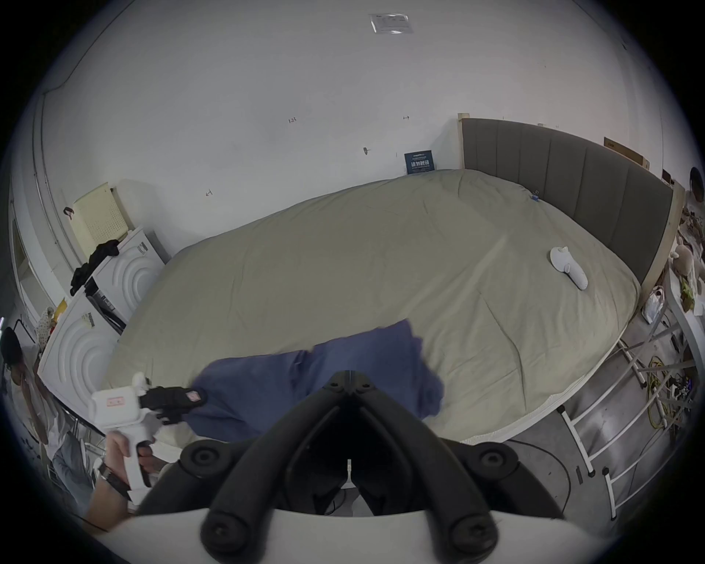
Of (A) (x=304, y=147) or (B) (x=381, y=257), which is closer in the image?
(B) (x=381, y=257)

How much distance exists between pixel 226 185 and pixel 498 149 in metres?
1.455

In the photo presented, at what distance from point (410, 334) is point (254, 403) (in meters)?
0.289

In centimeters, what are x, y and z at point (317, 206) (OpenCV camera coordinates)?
(-16.6, -35.7, 93.7)

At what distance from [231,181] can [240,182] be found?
6.1 centimetres

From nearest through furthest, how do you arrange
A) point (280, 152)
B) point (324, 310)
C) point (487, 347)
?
point (487, 347)
point (324, 310)
point (280, 152)

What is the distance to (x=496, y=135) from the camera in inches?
24.74

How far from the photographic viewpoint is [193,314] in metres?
0.536

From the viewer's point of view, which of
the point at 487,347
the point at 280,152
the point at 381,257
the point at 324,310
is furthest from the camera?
the point at 280,152

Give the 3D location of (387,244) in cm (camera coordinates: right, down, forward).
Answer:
(9.6, -10.4, 55.7)

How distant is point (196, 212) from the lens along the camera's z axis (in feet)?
3.516

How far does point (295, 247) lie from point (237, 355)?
15.70 inches

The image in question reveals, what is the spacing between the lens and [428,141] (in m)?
0.990

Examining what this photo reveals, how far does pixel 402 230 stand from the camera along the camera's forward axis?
59.5 centimetres

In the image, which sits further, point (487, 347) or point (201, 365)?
point (201, 365)

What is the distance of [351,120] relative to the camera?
2.933ft

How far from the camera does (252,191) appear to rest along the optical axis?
41.96 inches

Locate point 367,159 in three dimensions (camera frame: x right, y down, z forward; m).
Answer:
(0.083, -0.692, 1.044)

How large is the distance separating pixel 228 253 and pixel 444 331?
0.873m

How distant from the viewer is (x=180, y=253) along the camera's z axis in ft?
3.500

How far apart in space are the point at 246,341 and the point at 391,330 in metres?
0.309

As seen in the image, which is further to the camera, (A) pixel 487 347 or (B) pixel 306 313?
(B) pixel 306 313

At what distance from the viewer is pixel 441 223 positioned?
57.5cm
